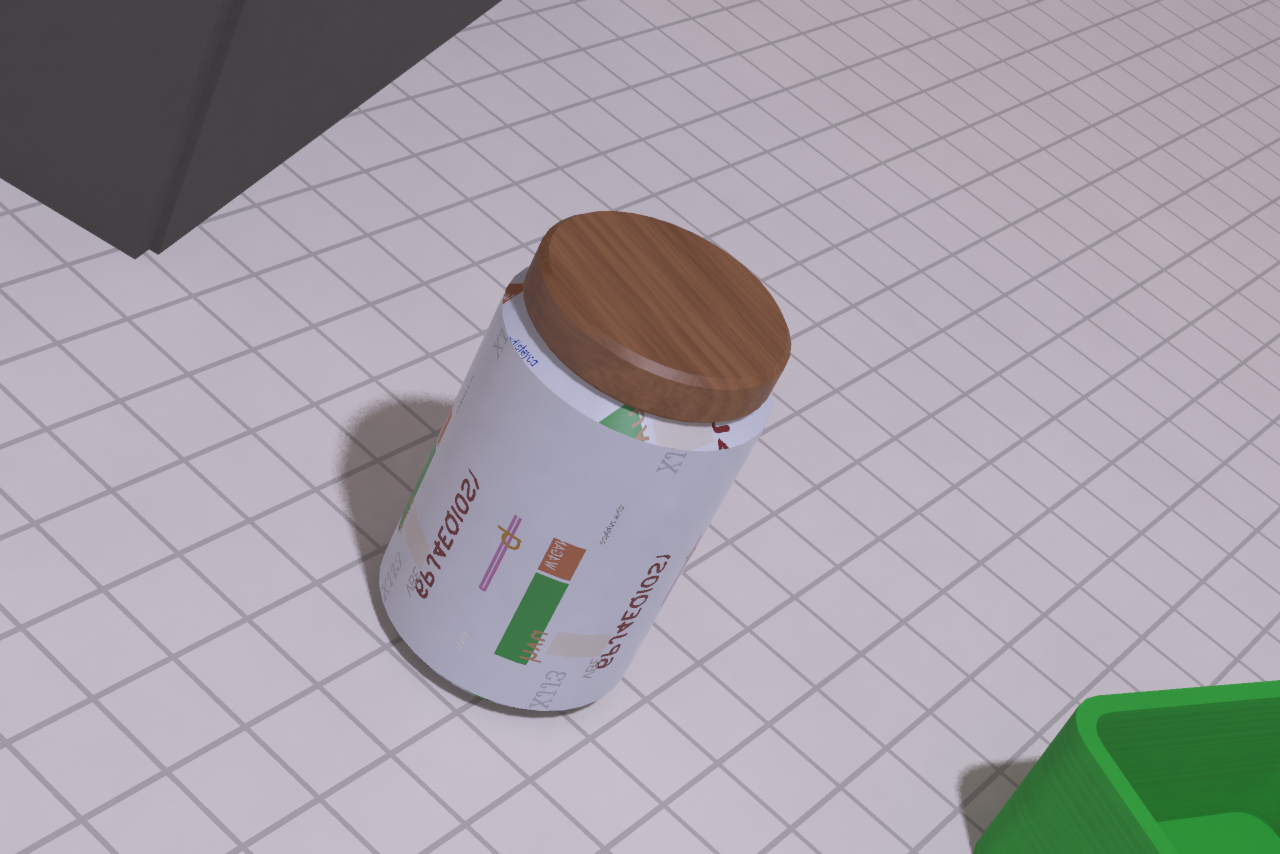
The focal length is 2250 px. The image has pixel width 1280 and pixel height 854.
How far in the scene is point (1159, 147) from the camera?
1.103 meters

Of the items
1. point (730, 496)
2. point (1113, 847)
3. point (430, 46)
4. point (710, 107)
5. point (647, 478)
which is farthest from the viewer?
point (710, 107)

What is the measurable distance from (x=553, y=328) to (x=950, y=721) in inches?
8.46

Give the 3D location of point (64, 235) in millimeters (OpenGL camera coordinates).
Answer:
(-180, 60, -705)

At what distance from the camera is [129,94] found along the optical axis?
0.682 meters

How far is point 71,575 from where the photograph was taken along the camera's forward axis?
1.955ft

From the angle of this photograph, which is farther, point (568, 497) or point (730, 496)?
point (730, 496)

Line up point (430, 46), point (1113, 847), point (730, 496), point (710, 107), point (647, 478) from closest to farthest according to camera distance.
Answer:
point (647, 478) < point (1113, 847) < point (730, 496) < point (430, 46) < point (710, 107)

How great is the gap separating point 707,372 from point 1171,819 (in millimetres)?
245

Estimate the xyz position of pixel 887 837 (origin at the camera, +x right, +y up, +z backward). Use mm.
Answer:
(71, -118, -646)

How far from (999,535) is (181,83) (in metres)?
0.319

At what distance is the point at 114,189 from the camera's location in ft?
2.297

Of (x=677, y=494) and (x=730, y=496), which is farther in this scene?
(x=730, y=496)

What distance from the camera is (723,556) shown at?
0.715m

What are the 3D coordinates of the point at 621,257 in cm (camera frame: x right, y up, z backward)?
(-0.5, 4.4, -58.2)

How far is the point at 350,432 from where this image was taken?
0.688m

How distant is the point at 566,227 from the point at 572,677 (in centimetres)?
12.4

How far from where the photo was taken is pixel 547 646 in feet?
1.977

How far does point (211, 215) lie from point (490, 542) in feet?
0.695

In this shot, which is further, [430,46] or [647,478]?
[430,46]

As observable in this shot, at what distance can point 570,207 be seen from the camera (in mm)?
839

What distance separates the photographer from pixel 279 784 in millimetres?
570

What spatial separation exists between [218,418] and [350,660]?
97 millimetres
